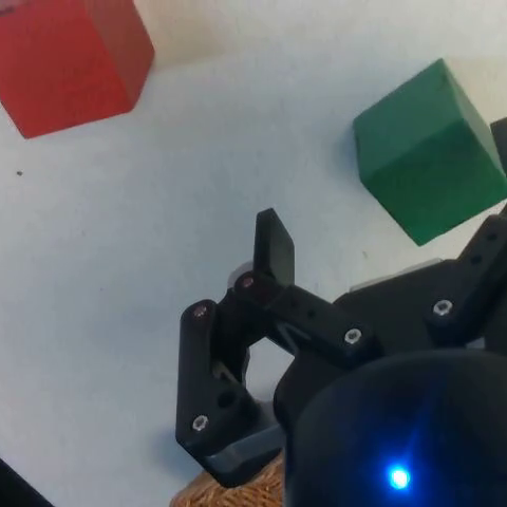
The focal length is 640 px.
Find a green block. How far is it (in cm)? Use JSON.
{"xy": [432, 151], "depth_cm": 25.7}
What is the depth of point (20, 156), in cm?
32.2
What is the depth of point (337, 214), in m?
0.348
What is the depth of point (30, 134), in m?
0.257
